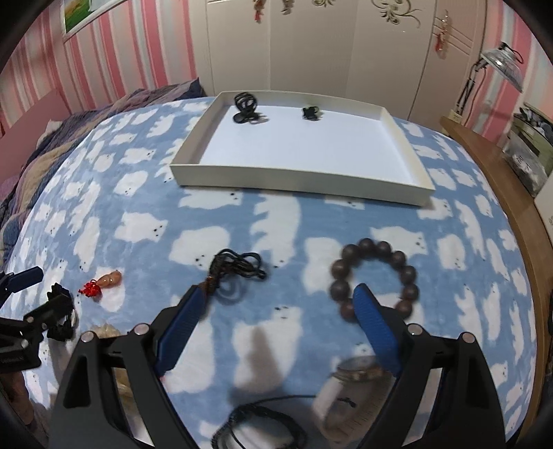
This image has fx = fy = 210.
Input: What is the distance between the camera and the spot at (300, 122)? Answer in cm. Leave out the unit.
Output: 33.9
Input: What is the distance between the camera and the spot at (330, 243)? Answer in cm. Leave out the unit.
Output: 21.0
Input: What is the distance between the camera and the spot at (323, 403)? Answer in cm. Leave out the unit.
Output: 10.8
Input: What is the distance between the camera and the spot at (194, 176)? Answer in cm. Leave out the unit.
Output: 23.2
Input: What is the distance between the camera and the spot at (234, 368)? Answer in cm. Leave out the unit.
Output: 14.1
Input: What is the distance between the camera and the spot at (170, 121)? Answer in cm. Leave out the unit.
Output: 35.2
